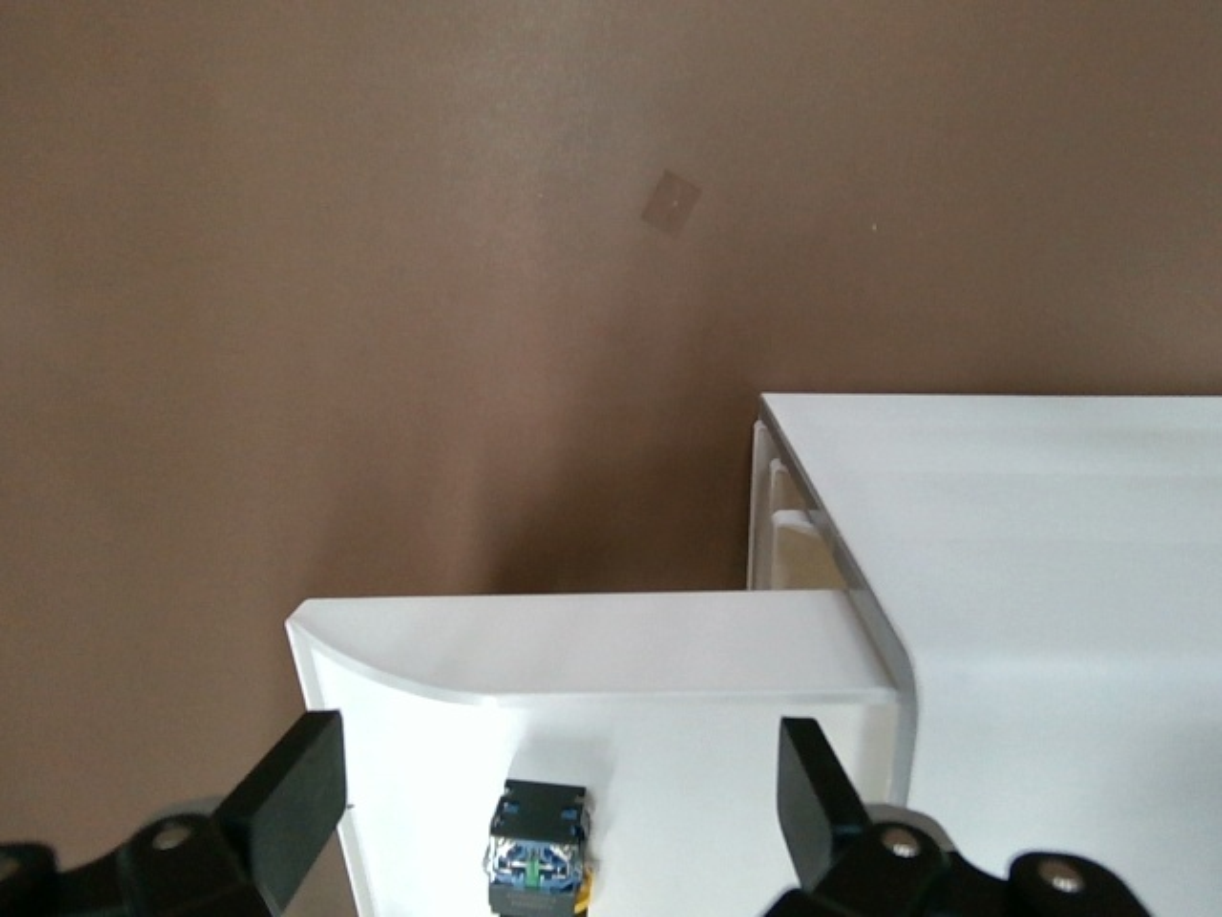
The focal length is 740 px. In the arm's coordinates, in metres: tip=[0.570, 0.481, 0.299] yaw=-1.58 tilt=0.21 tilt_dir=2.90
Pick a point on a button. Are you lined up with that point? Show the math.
Button: at (537, 849)
Where the gripper would land: (617, 401)
Offset right in the picture ≈ -0.021 m
Offset up in the picture ≈ -0.112 m
Picture right, in the arm's axes = (cos(yaw), sin(yaw)) = (cos(-1.58), sin(-1.58)) = (-0.009, -1.000)
Picture up, in the arm's axes = (-sin(yaw), cos(yaw)) = (1.000, -0.009)
Move = offset right * picture right + offset up * picture up = -0.021 * (-0.009, -1.000) + (-0.112) * (1.000, -0.009) = (-0.112, 0.022) m
New position = tip + move = (0.570, 0.481) + (-0.112, 0.022) = (0.458, 0.503) m
Length of the move = sqrt((-0.112)^2 + 0.022^2) = 0.114 m
Lined up (within 0.02 m)? 0.114 >= 0.02, so no
